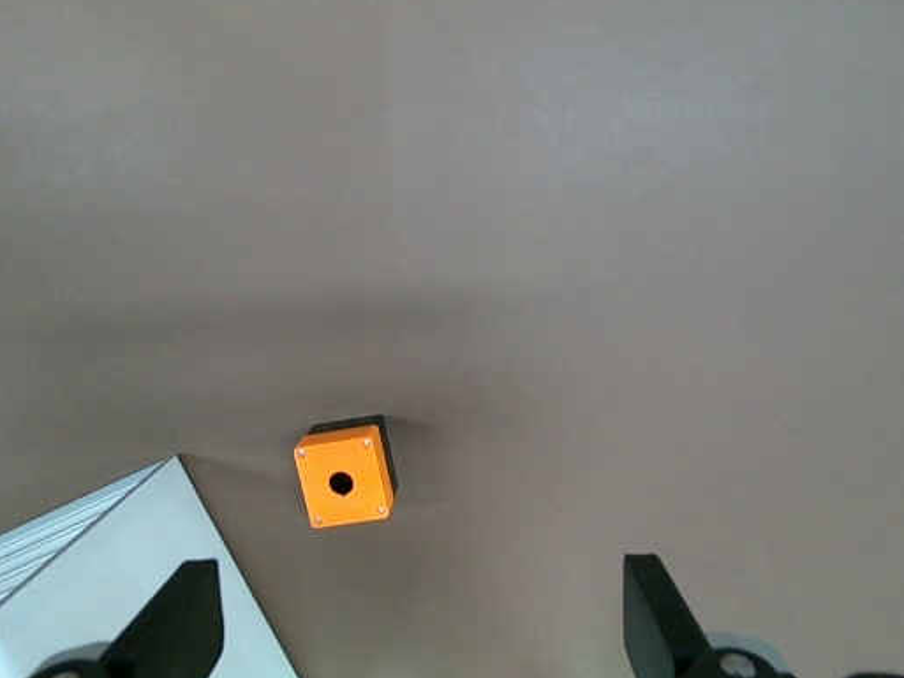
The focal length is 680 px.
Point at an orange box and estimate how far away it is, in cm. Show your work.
Pixel: (344, 456)
Endpoints: (299, 480), (392, 464)
Apparent span = √((392 - 299)² + (480 - 464)²) = 94 px
Physical span ≈ 8.2 cm
Distance = focal length · physical span / apparent span = 680 · 8.2 / 94 = 59.3 cm
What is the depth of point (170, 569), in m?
0.575
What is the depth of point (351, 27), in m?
0.587
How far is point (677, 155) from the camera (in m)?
0.593
